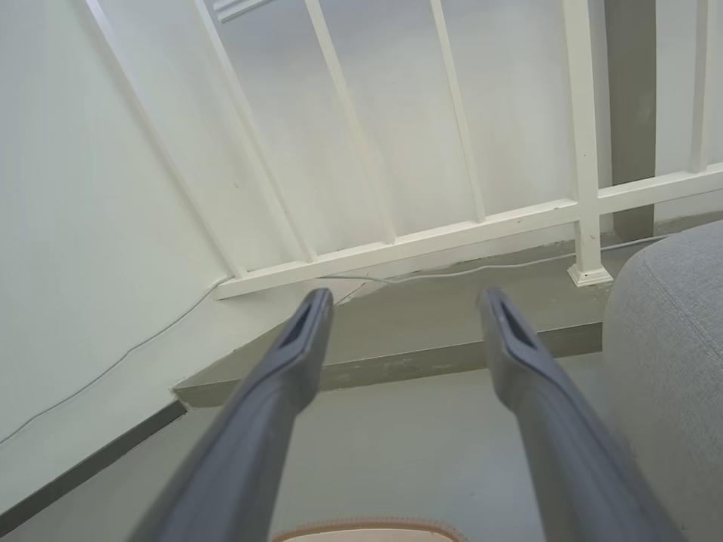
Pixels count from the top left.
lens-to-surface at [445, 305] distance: 32.8 inches
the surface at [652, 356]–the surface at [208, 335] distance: 35.7 inches
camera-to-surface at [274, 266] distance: 35.3 inches
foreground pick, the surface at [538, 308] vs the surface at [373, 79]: the surface at [538, 308]
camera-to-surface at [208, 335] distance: 37.1 inches
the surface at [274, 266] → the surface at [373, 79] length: 19.8 inches
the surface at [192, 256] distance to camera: 34.7 inches
